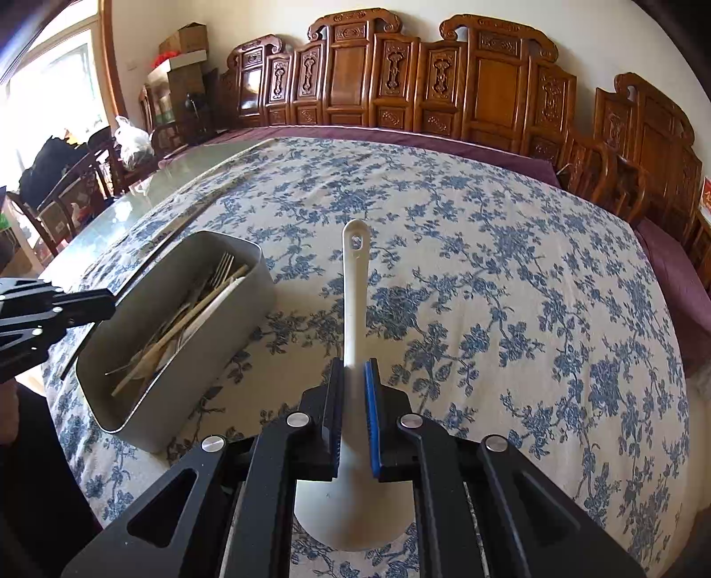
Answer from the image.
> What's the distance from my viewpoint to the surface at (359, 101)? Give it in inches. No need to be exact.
42
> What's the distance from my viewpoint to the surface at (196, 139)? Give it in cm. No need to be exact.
136
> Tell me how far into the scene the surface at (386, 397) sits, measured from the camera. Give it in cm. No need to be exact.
9
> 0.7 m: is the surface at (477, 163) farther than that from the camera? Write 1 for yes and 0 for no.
0
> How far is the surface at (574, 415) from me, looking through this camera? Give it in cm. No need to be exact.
16
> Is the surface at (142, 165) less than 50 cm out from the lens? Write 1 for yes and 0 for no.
0
